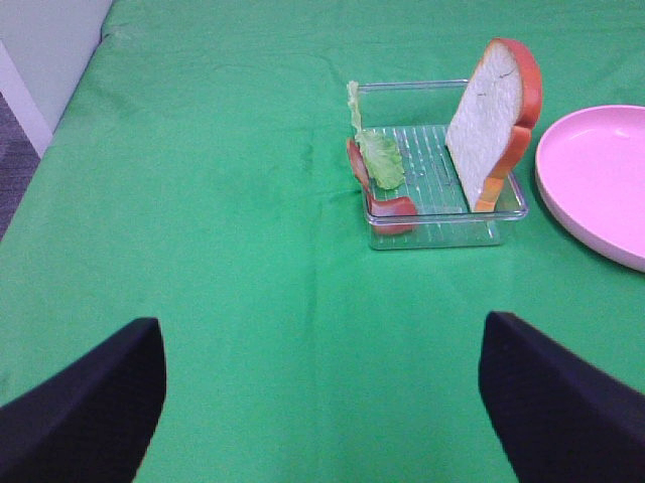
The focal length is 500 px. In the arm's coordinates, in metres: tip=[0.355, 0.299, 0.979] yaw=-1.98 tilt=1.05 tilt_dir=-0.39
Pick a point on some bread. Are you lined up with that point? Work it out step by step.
Bread: at (494, 121)
Where the gripper would land if it went straight down: below the image
Offset right in the image: about 0.147 m
Offset up in the image: about 0.282 m
Image right, in the arm's axes = (cos(yaw), sin(yaw)) = (cos(-1.98), sin(-1.98)) = (-0.398, -0.917)
Image up, in the arm's axes = (-sin(yaw), cos(yaw)) = (0.917, -0.398)
Move = offset right * image right + offset up * image up = 0.147 * (-0.398, -0.917) + 0.282 * (0.917, -0.398) = (0.200, -0.247) m
Target = tip + move = (0.355, 0.299) + (0.200, -0.247) = (0.555, 0.052) m
Length of the move = sqrt(0.200^2 + (-0.247)^2) = 0.318 m
Lined up (within 0.02 m)? 0.318 >= 0.02, so no
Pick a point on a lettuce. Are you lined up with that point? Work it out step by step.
Lettuce: at (379, 150)
Where the gripper would land if it went straight down: below the image
Offset right in the image: about 0.059 m
Offset up in the image: about 0.320 m
Image right, in the arm's axes = (cos(yaw), sin(yaw)) = (cos(-1.98), sin(-1.98)) = (-0.398, -0.917)
Image up, in the arm's axes = (-sin(yaw), cos(yaw)) = (0.917, -0.398)
Move = offset right * image right + offset up * image up = 0.059 * (-0.398, -0.917) + 0.320 * (0.917, -0.398) = (0.270, -0.181) m
Target = tip + move = (0.355, 0.299) + (0.270, -0.181) = (0.625, 0.118) m
Length of the move = sqrt(0.270^2 + (-0.181)^2) = 0.325 m
Lined up (within 0.02 m)? 0.325 >= 0.02, so no
